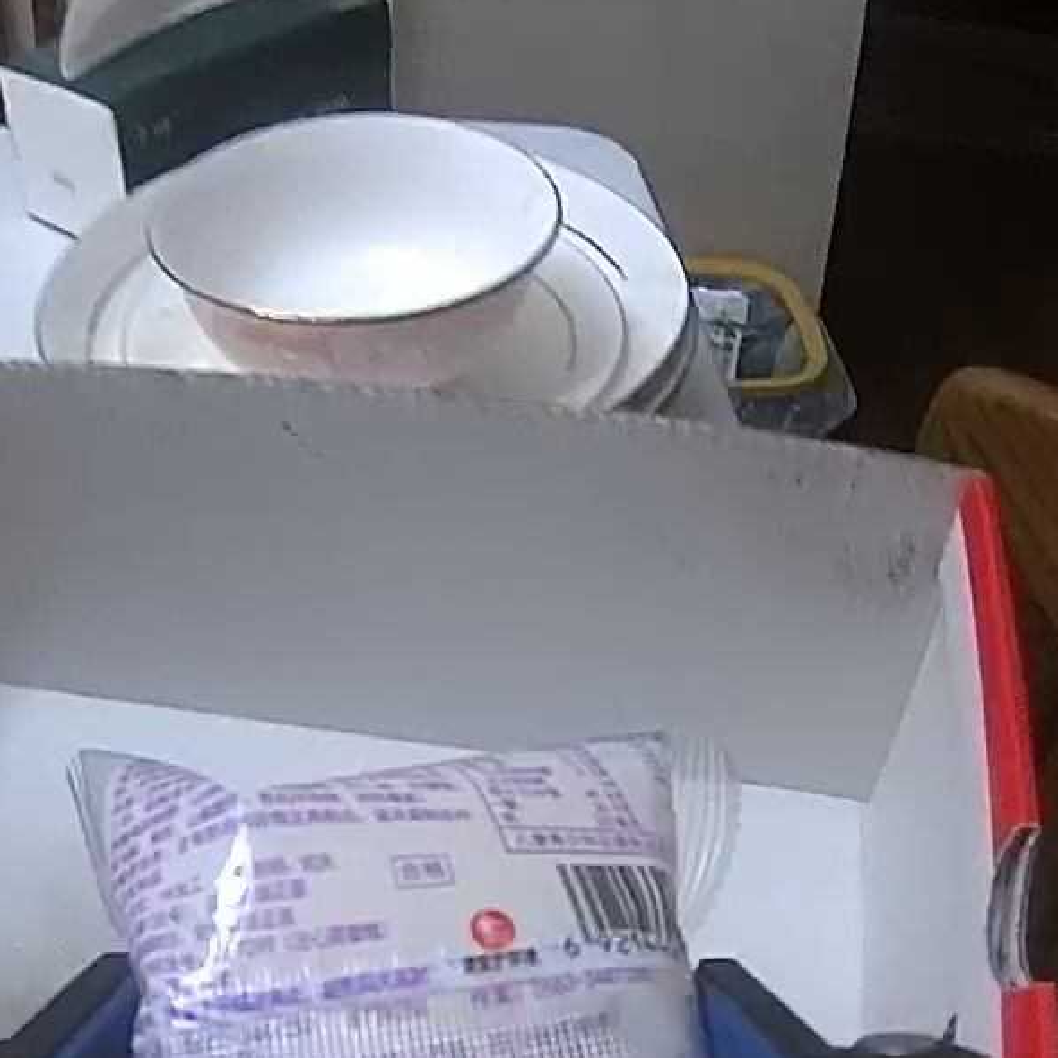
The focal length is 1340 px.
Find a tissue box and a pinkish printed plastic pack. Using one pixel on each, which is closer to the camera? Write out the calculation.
Tissue box: at (280, 56), depth ≈ 49.6 cm
Pinkish printed plastic pack: at (420, 1044), depth ≈ 12.0 cm
Depths: 12.0 < 49.6
Closer to the camera: pinkish printed plastic pack
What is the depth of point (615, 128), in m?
1.250
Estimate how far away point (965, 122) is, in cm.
221.7
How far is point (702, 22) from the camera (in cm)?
115.8
